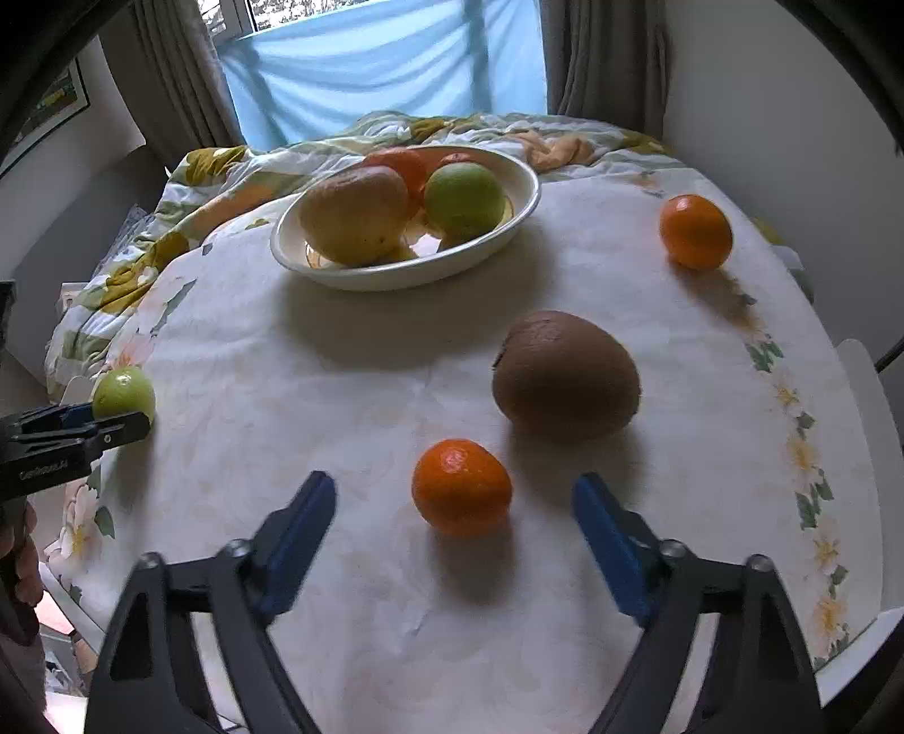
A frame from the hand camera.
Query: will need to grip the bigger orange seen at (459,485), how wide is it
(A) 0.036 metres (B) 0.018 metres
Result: A
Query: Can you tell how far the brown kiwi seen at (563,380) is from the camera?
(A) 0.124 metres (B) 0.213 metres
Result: A
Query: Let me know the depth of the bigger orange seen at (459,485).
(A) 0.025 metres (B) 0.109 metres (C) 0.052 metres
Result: B
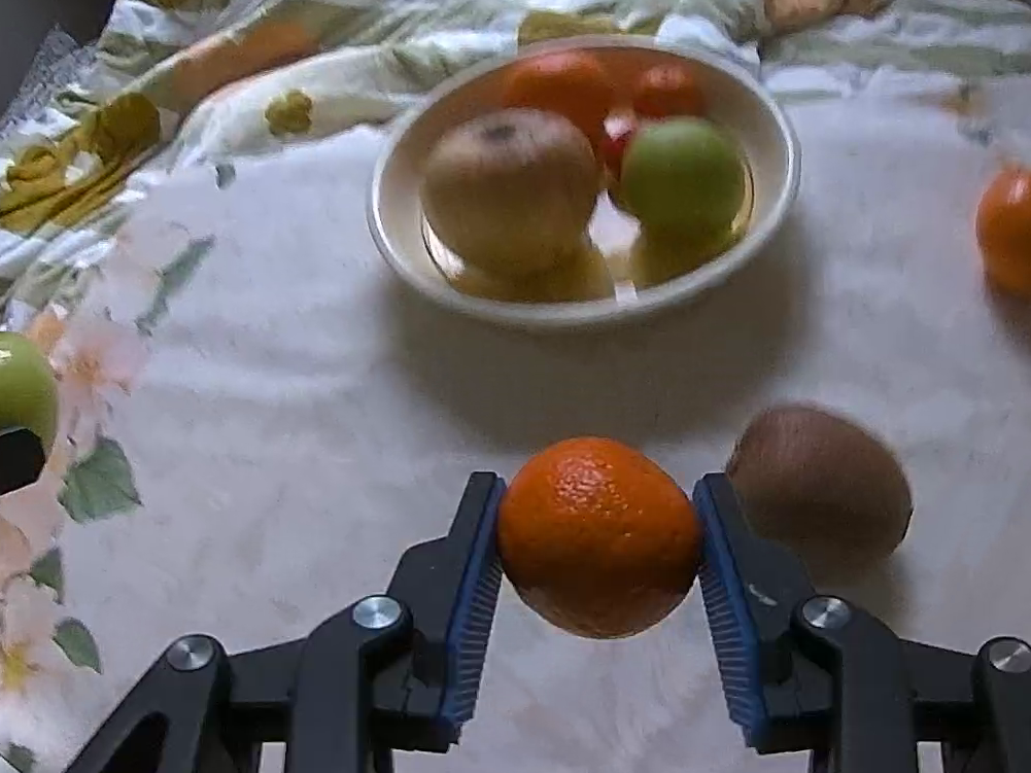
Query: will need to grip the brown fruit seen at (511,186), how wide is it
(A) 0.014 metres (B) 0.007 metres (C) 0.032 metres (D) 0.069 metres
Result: D
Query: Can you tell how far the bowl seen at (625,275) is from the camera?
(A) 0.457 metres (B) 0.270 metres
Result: B
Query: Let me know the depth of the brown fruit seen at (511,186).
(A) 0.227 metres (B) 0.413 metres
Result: A
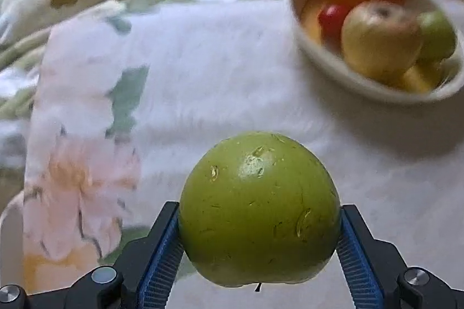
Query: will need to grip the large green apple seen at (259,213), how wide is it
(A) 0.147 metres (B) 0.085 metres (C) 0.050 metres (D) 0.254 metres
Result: C
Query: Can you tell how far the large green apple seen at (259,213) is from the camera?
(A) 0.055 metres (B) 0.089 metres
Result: B
